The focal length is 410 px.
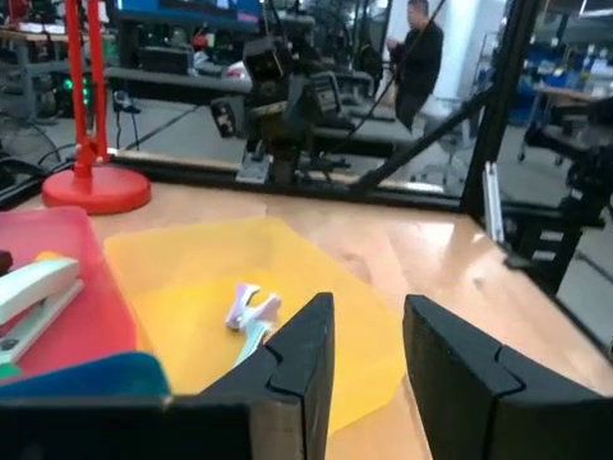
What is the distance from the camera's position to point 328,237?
0.620 metres

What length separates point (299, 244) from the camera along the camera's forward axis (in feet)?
1.466

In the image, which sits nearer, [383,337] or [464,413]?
[464,413]

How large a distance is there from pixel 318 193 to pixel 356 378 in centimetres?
51.2

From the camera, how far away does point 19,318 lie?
356mm

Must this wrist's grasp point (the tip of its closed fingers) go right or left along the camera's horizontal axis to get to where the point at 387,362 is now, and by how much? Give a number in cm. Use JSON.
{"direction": "right", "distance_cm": 4.3}

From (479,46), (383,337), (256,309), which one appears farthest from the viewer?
(479,46)

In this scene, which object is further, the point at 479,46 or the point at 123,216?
the point at 479,46

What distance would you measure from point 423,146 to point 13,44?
15.494ft

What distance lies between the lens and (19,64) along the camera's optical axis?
13.265 feet

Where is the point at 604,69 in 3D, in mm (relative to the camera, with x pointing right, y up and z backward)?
(3486, 1877, -4637)

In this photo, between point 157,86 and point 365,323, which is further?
point 157,86

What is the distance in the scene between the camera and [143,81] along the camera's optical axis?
1037 millimetres

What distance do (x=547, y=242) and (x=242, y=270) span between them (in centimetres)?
63.2

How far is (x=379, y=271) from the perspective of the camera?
539 mm

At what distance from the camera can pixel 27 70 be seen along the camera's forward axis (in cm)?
406.4

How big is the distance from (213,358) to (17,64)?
4881 millimetres

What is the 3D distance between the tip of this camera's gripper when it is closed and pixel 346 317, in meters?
0.295

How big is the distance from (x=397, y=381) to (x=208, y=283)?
0.242m

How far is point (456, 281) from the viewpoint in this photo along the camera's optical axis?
1.751 ft

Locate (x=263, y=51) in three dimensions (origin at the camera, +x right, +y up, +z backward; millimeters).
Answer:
(-56, 235, -550)

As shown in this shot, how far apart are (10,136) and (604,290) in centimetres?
366.4

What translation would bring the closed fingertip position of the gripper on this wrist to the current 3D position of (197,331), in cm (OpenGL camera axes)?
(-11.8, -7.5, -28.3)

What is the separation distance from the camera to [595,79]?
470.3cm

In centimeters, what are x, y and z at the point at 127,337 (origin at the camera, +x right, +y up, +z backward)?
(-13.2, -7.9, -30.9)

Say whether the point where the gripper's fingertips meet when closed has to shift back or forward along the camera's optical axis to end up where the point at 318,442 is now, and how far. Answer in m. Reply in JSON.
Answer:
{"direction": "back", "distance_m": 0.034}

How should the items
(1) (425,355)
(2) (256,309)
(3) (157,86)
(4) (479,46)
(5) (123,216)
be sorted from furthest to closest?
1. (4) (479,46)
2. (3) (157,86)
3. (5) (123,216)
4. (2) (256,309)
5. (1) (425,355)
